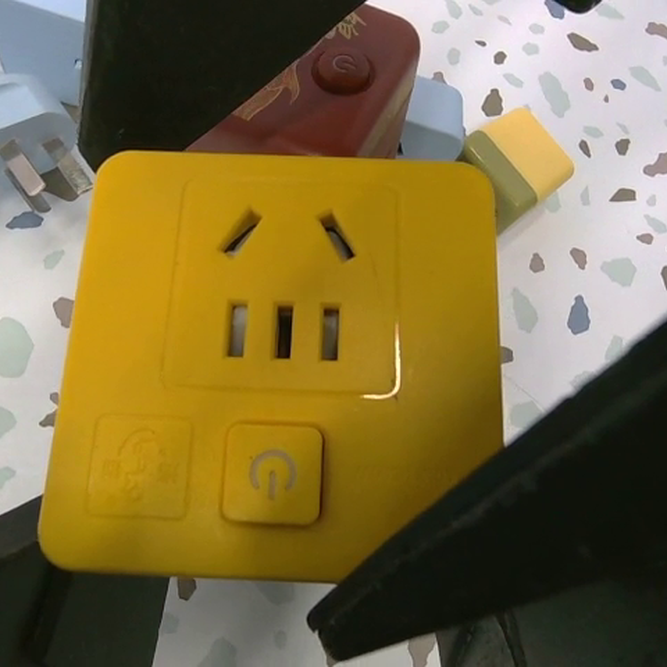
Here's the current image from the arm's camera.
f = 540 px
Horizontally in the image, the pale-blue three-pin plug is, relative to the pale-blue block @ (434, 118), to the left.
Since the red-brown socket block @ (327, 77) won't move, the pale-blue block @ (434, 118) must go to the left in the image to meet it.
In the frame, the yellow socket cube @ (278, 361) relative to the pale-blue three-pin plug is on the right.
Vertical direction in the photo, the red-brown socket block @ (327, 77) to the yellow socket cube @ (278, 361): down.
Sliding the pale-blue block @ (434, 118) over to the yellow socket cube @ (278, 361) would move it in the image in this vertical direction: down.
